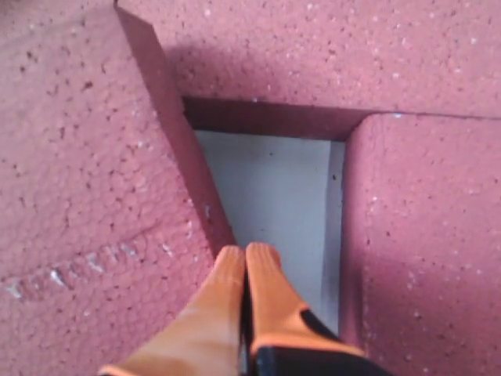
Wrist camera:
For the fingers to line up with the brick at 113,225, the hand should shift 0.04 m left.
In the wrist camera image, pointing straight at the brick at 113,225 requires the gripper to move up.
